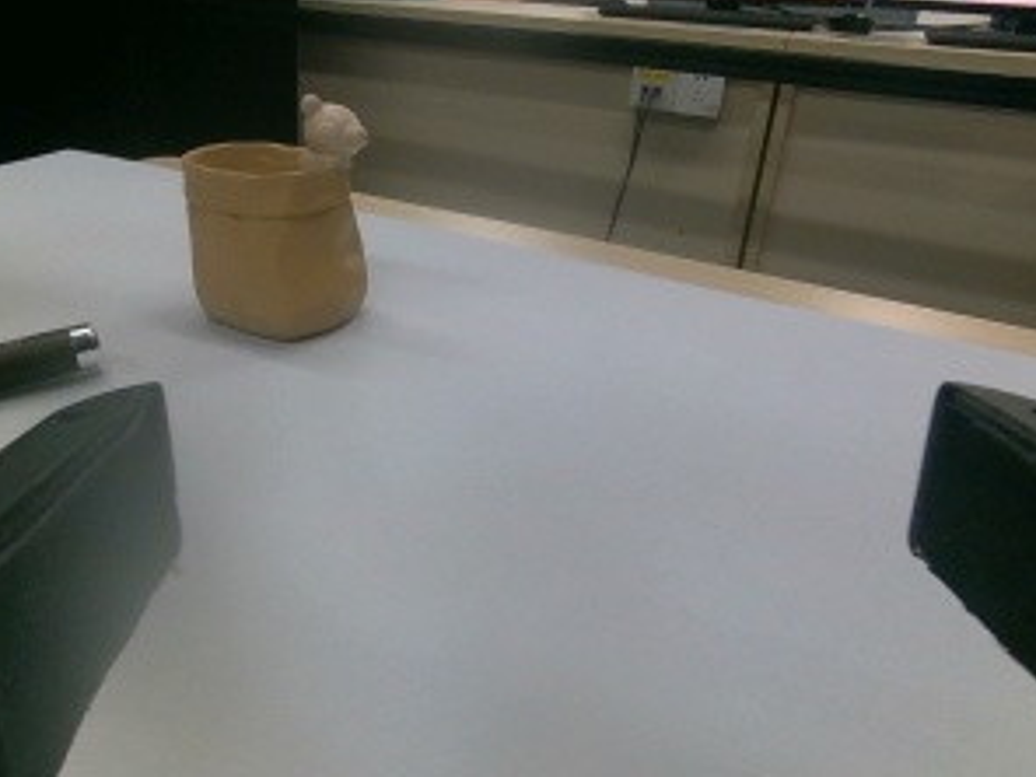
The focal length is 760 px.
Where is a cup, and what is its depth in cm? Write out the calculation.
Location: (271, 239)
Endpoints: (190, 218), (355, 218)
Apparent span = 355 - 190 = 165 px
True span ~ 7.4 cm
Depth = focal length * true span / apparent span = 760 * 7.4 / 165 = 34.1 cm
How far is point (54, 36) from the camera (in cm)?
105.5
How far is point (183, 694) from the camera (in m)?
0.19
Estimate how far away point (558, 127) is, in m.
1.54
